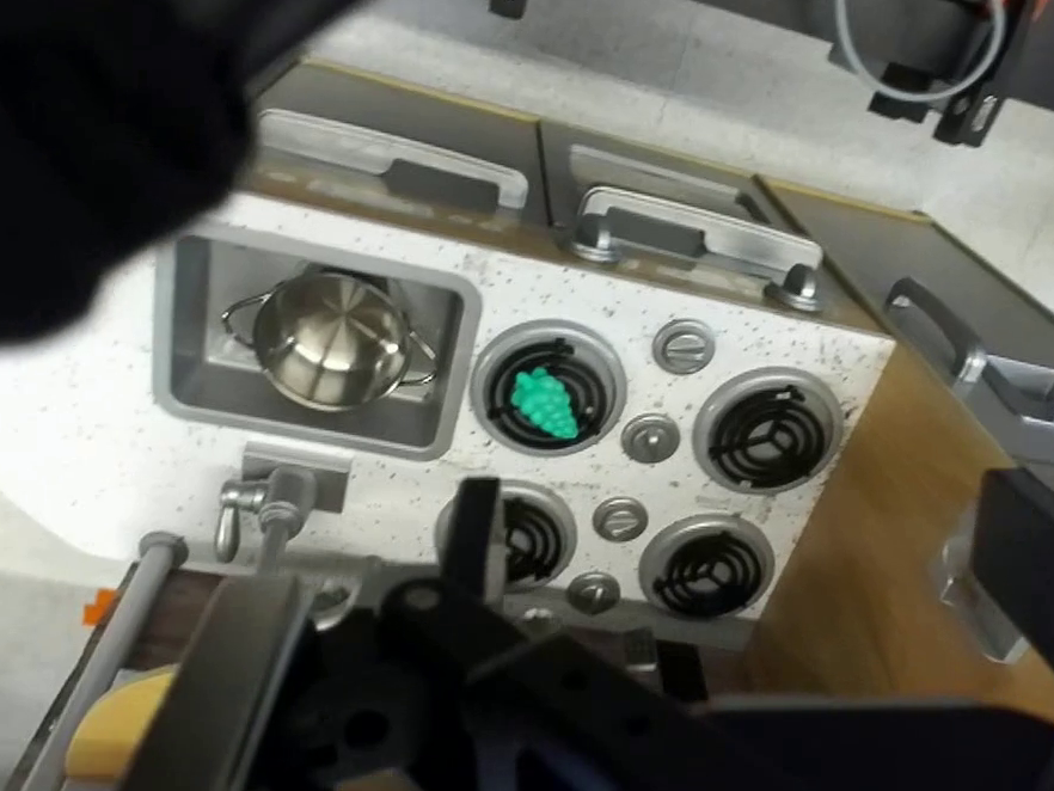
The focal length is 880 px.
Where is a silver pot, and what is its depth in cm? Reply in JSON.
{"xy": [334, 342], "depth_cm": 74.0}
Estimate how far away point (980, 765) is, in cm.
8.5
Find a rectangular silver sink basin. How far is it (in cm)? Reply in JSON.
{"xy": [222, 264], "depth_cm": 73.6}
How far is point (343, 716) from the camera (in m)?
0.103
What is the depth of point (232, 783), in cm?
7.9
